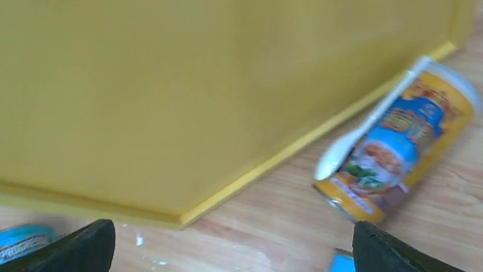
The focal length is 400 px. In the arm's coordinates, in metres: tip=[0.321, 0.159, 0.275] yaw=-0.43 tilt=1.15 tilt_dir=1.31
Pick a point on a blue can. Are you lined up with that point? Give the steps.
Blue can: at (6, 245)
Going straight down, the gripper lands at: (336, 261)
Offset right in the picture ~ -0.343 m
Offset up in the picture ~ 0.016 m
Picture right, in the arm's axes = (cos(yaw), sin(yaw)) = (cos(-0.43), sin(-0.43)) = (0.909, -0.417)
Picture up, in the arm's axes = (-sin(yaw), cos(yaw)) = (0.417, 0.909)
Move = offset right * picture right + offset up * picture up = -0.343 * (0.909, -0.417) + 0.016 * (0.417, 0.909) = (-0.305, 0.158) m
Goal = tip + move = (0.321, 0.159) + (-0.305, 0.158) = (0.016, 0.317) m
Length of the move = sqrt((-0.305)**2 + 0.158**2) = 0.343 m
Lined up (within 0.02 m)? 0.343 >= 0.02, so no
